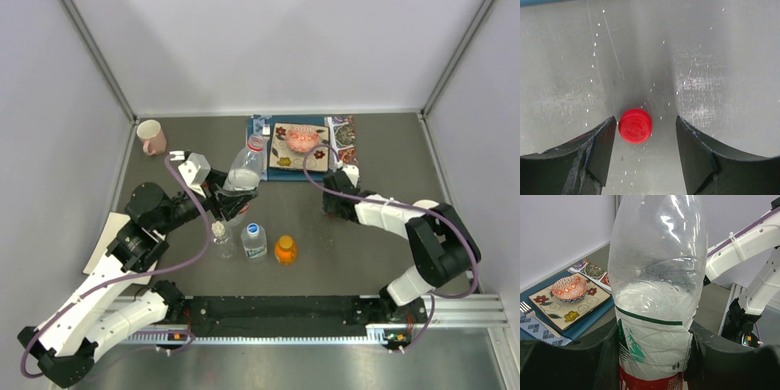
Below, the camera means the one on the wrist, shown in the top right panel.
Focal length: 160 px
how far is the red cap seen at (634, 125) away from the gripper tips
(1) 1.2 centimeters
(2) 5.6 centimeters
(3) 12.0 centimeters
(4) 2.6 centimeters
1
